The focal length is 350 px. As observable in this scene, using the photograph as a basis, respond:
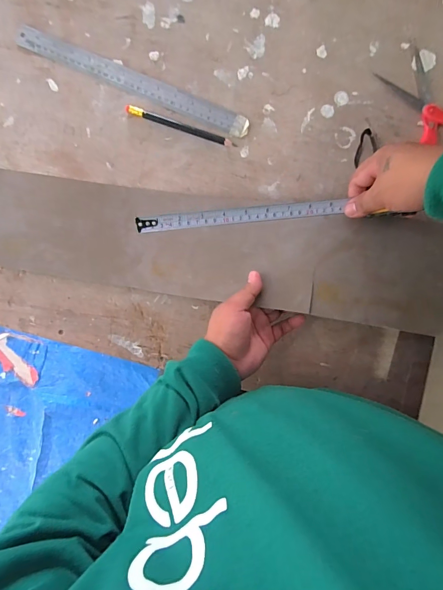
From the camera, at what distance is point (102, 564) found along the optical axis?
0.23 metres

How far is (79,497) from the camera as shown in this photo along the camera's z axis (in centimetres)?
29.6

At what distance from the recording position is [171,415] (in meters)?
0.35

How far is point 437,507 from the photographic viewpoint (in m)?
0.20

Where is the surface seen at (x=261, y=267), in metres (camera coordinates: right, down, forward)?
(0.050, -0.035, 0.444)

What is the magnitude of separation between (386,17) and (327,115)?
0.14m

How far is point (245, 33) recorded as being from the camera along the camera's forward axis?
0.46 metres

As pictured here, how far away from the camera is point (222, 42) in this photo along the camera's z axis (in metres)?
0.46

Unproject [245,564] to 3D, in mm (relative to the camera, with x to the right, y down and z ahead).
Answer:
(14, 152, 198)

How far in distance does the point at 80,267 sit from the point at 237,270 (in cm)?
22.5

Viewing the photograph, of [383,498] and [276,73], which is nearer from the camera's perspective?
[383,498]

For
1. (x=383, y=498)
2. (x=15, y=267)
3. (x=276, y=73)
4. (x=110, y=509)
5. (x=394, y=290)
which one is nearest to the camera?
(x=383, y=498)

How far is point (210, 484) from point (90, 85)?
50.8 centimetres

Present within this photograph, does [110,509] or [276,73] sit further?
[276,73]

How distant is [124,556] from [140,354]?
11.92 inches

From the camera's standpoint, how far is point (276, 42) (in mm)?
460

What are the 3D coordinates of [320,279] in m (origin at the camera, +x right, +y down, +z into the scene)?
(0.120, -0.018, 0.426)

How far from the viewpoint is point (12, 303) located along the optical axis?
52.1 centimetres

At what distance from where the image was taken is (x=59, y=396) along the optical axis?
4.393ft

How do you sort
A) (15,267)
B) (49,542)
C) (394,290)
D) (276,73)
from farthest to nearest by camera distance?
(15,267)
(276,73)
(394,290)
(49,542)

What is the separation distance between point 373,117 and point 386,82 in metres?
0.04

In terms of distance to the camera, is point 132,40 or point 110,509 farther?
point 132,40

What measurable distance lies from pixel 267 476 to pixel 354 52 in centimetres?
50.9
